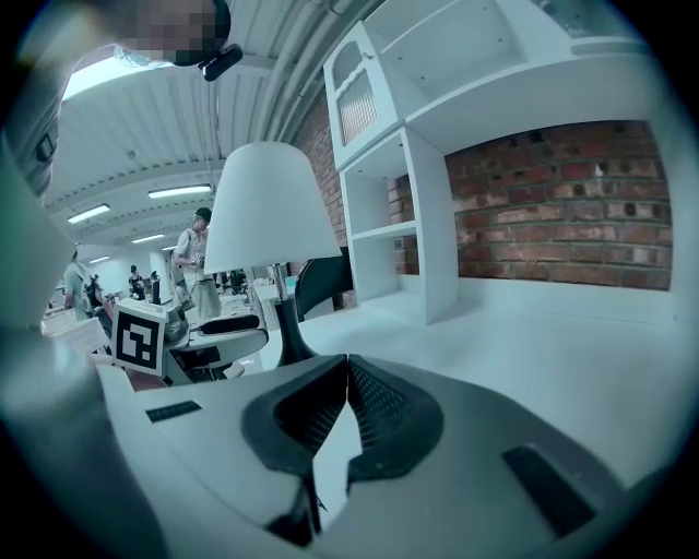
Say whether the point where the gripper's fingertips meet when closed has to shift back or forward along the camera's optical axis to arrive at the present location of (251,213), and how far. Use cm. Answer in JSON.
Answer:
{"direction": "forward", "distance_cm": 5.6}

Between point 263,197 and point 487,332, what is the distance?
47.2 cm

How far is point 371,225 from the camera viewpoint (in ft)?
1.99

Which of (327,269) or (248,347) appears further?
(327,269)

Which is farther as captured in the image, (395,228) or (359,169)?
(359,169)

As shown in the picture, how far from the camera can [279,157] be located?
0.575ft

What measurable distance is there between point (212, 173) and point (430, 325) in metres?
3.64

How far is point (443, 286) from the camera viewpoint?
42.0cm

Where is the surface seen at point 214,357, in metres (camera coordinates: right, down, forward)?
(-0.146, 0.088, 0.139)

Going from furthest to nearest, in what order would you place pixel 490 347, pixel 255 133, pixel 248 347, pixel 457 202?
pixel 255 133 → pixel 457 202 → pixel 490 347 → pixel 248 347

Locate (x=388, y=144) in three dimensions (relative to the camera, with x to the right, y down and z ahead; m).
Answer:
(0.104, -0.355, 0.370)

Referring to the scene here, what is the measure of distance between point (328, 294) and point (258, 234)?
462mm

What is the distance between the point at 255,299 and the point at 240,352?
8.447 ft

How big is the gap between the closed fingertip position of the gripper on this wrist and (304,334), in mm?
356

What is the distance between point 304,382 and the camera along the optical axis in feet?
0.23

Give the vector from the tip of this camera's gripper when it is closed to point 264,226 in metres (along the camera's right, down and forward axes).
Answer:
(-0.086, -0.108, 0.059)

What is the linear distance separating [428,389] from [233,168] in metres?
0.28

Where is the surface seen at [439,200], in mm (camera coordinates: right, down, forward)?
(244, -207, 394)

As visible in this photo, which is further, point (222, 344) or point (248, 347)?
point (248, 347)

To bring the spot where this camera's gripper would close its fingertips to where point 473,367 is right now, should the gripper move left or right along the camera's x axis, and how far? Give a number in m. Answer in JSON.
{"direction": "right", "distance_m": 0.212}

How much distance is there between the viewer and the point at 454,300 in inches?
18.67

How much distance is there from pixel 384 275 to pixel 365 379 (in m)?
0.59

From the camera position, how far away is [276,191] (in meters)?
0.17

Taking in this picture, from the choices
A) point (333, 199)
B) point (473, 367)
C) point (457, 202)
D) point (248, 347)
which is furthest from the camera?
point (333, 199)

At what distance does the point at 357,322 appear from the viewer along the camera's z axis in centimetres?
45.9

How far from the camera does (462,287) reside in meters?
0.48

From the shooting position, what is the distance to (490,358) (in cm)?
21.9
